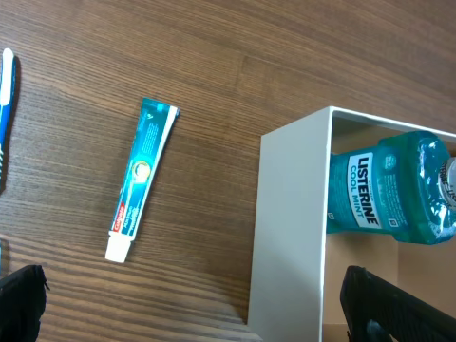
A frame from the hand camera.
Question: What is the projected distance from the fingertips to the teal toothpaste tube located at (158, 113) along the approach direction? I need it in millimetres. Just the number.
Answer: 201

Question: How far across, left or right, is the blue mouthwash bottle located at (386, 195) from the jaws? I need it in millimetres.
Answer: right by 132

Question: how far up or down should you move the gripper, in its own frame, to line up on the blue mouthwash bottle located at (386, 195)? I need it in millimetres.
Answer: down by 35

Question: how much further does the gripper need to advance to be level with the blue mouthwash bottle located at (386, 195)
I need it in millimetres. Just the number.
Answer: 112

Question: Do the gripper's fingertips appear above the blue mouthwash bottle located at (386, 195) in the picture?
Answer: No.

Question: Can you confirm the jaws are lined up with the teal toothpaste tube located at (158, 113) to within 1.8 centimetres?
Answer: No.

